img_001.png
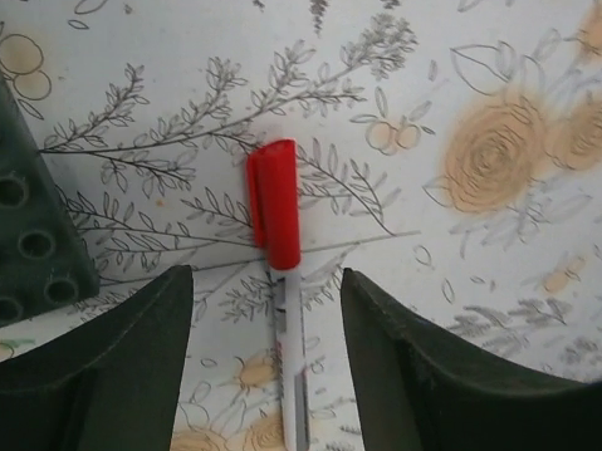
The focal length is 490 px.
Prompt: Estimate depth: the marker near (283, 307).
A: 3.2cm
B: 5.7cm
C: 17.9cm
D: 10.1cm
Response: C

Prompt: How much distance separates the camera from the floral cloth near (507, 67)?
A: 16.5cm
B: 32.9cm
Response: A

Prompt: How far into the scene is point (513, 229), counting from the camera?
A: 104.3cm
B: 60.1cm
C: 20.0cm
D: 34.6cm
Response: C

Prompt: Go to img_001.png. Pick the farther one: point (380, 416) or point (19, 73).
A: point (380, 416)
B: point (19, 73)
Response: B

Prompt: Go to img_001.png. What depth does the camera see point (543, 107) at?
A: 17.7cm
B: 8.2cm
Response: A

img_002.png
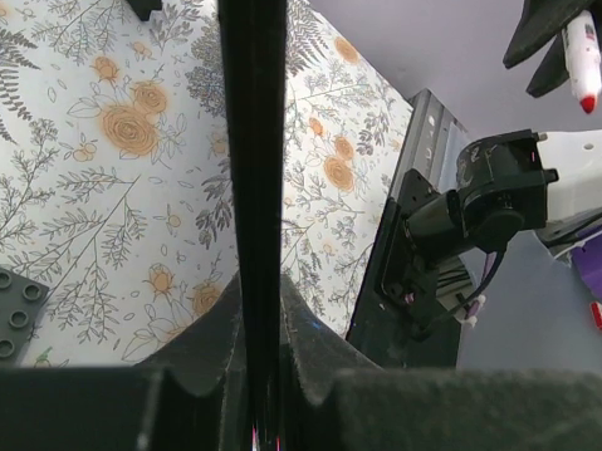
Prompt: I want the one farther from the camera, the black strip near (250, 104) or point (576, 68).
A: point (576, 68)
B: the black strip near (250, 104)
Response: A

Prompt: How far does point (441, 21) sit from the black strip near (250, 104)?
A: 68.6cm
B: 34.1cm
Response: A

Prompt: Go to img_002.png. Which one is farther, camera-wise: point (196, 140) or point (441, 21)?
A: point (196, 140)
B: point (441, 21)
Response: B

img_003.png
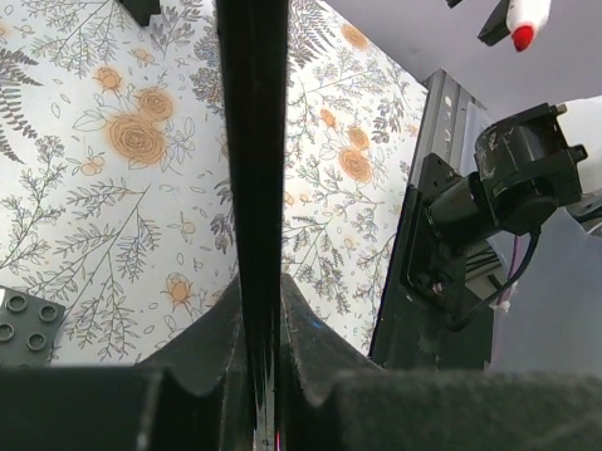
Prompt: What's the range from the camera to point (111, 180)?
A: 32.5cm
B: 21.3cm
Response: A

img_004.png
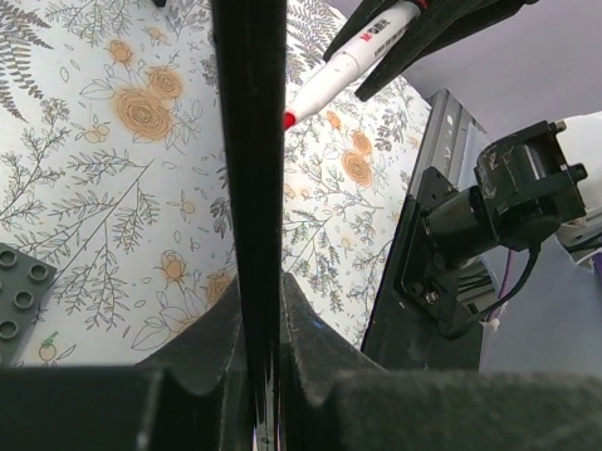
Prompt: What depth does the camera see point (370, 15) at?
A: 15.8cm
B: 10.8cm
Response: A

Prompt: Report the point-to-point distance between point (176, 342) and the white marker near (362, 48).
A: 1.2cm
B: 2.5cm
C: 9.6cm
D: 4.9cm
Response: C

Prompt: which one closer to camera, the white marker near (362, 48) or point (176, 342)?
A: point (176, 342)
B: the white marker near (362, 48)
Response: A

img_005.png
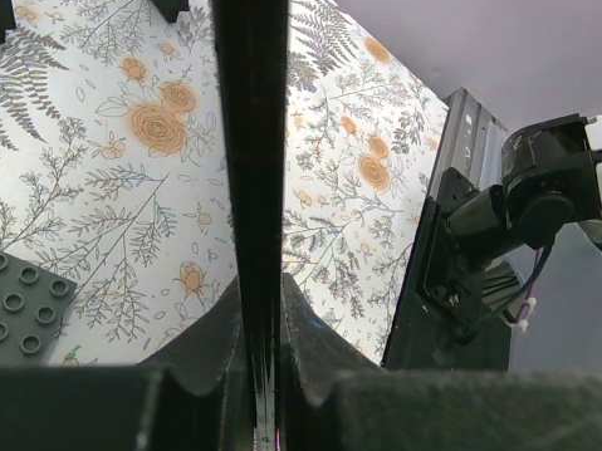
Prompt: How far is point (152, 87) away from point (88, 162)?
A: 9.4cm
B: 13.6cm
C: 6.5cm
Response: A

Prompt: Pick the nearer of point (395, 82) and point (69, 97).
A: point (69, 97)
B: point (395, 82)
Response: A

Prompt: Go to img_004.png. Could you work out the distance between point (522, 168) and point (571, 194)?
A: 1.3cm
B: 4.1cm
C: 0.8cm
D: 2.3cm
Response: B

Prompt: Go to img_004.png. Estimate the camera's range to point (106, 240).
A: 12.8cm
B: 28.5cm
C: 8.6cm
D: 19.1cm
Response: B

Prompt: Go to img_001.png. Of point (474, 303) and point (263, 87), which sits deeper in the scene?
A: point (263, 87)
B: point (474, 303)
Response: B

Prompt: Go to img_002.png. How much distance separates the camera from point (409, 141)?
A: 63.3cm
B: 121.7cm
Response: A

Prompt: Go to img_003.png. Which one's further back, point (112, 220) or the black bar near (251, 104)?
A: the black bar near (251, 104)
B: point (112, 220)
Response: B

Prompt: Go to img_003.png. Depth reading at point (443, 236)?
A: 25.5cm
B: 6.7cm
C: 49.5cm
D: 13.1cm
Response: C

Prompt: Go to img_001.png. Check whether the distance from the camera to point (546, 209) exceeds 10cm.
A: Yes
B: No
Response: A

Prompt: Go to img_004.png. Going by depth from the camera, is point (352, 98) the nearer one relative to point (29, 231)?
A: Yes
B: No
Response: B

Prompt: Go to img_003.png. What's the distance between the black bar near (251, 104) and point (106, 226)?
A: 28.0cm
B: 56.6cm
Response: A

